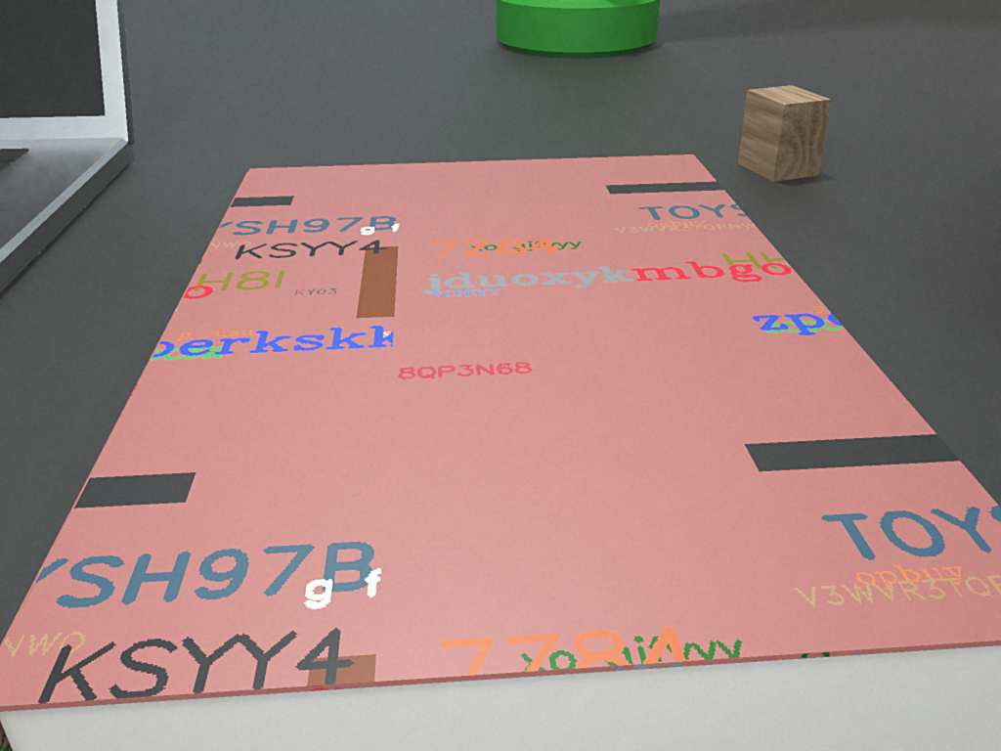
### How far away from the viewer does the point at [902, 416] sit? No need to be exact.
I'd estimate 17 centimetres.

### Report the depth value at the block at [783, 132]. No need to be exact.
It's 37 centimetres away.

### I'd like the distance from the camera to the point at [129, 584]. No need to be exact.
That's 13 centimetres.

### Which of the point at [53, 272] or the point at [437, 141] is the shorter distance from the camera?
The closer one is the point at [53, 272].

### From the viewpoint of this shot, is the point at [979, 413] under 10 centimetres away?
no

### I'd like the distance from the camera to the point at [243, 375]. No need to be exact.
About 18 centimetres.

